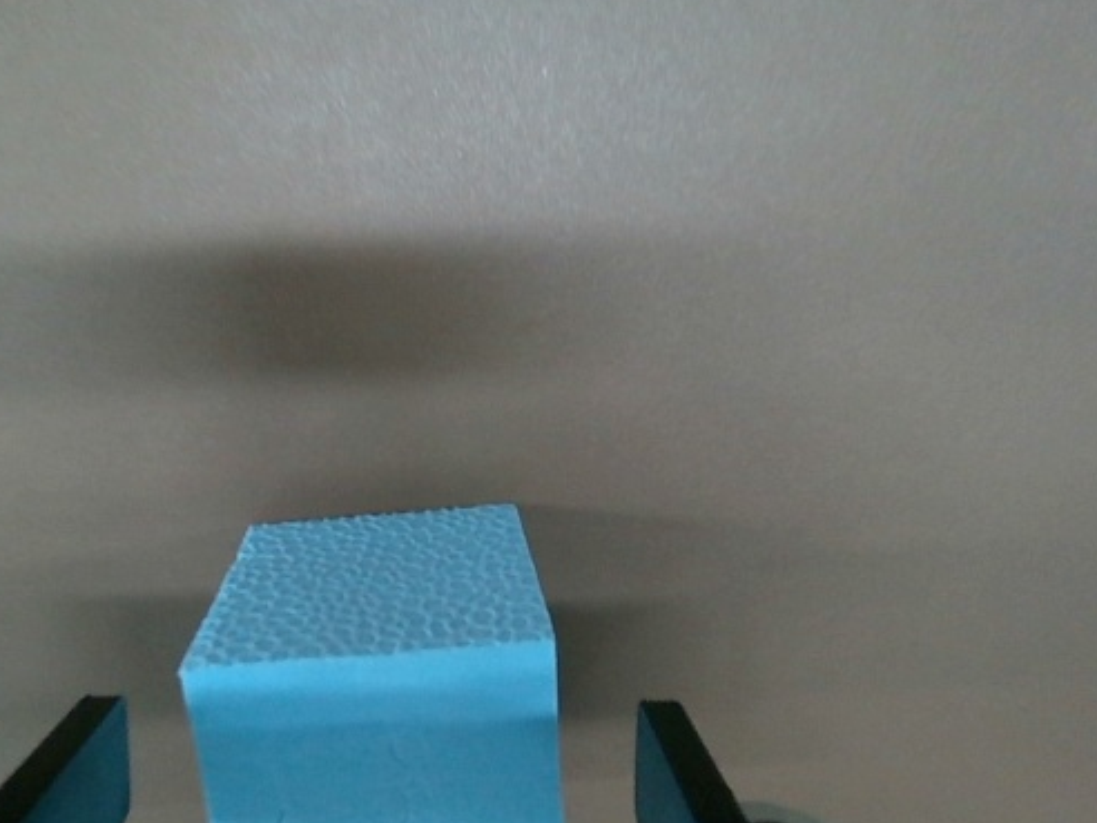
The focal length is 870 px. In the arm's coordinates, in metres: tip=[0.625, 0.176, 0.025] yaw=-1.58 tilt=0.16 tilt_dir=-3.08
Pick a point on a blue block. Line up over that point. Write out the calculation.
Blue block: at (377, 717)
Where the gripper would land: (385, 717)
Offset right in the picture ≈ 0.001 m
Offset up in the picture ≈ 0.019 m
Picture right, in the arm's axes = (cos(yaw), sin(yaw)) = (cos(-1.58), sin(-1.58)) = (-0.009, -1.000)
Picture up, in the arm's axes = (-sin(yaw), cos(yaw)) = (1.000, -0.009)
Move = offset right × picture right + offset up × picture up = 0.001 × (-0.009, -1.000) + 0.019 × (1.000, -0.009) = (0.019, -0.001) m
Target = tip + move = (0.625, 0.176) + (0.019, -0.001) = (0.644, 0.175) m
Length of the move = √(0.019² + (-0.001)²) = 0.019 m
Lined up to begin with (within 0.02 m)? 0.019 < 0.02, so yes
